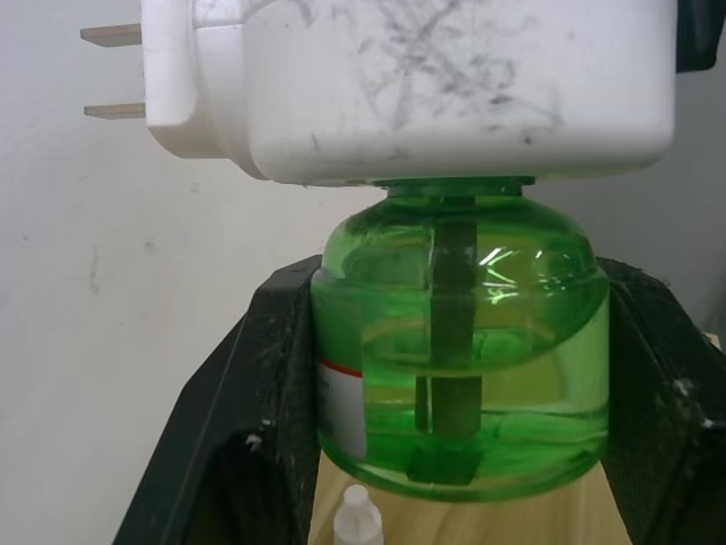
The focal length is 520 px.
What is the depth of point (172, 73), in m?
0.069
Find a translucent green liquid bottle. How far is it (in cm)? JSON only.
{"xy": [488, 259], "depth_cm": 6.4}
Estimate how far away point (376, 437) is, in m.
0.068
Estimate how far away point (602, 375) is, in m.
0.070
